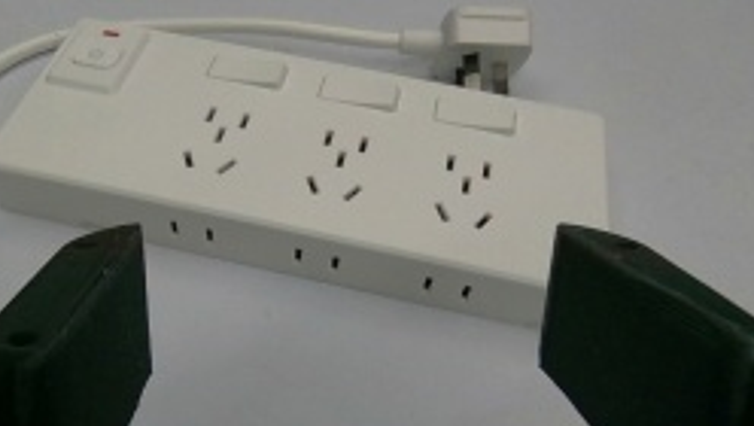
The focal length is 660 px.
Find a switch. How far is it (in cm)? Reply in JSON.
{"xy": [345, 89], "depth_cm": 25.1}
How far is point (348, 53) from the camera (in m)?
0.301
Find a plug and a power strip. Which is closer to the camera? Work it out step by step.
Plug: at (484, 50), depth ≈ 26.7 cm
Power strip: at (387, 184), depth ≈ 22.6 cm
Compare the depths: 22.6 < 26.7
Answer: power strip
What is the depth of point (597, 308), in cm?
9.5
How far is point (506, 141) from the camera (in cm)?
23.9
